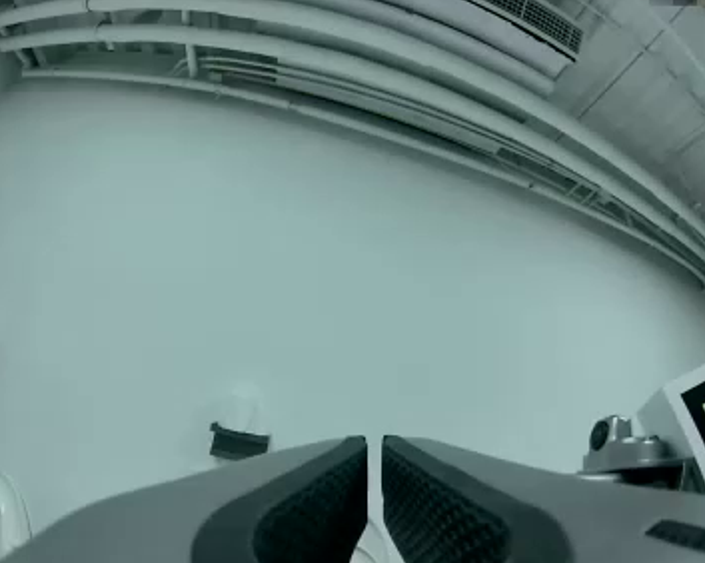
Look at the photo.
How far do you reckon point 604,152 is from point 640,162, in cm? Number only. 65.0
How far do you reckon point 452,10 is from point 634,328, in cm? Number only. 198.9
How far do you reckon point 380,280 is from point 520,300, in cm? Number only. 68.4
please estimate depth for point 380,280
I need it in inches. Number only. 45.9
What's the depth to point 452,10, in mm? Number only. 934
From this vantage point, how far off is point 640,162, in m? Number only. 1.399
